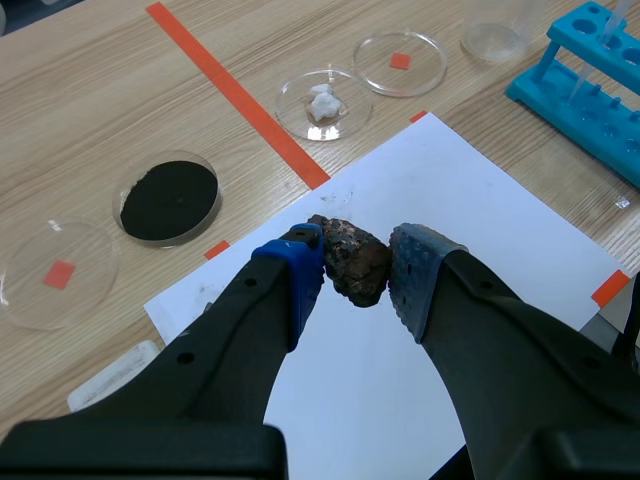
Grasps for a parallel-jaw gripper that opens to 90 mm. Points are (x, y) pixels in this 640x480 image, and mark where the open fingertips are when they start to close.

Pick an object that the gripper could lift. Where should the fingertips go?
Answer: [[291, 114], [352, 100]]

